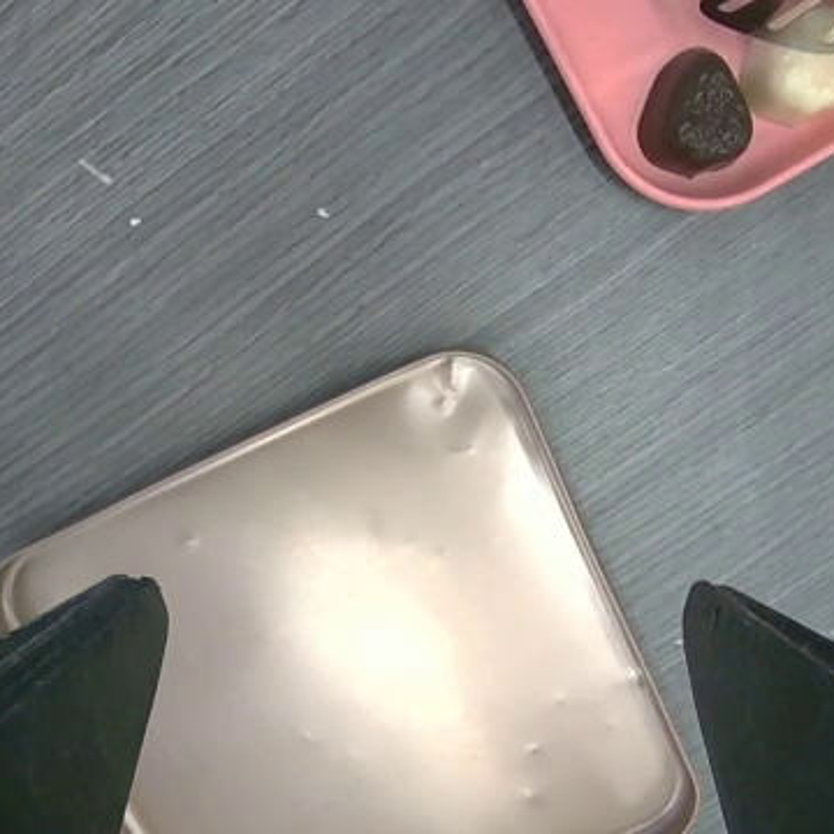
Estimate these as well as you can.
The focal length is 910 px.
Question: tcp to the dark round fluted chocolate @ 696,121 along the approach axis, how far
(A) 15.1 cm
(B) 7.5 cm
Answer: A

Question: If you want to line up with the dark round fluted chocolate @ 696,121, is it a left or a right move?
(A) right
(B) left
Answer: A

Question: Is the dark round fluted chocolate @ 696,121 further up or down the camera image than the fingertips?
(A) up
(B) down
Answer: A

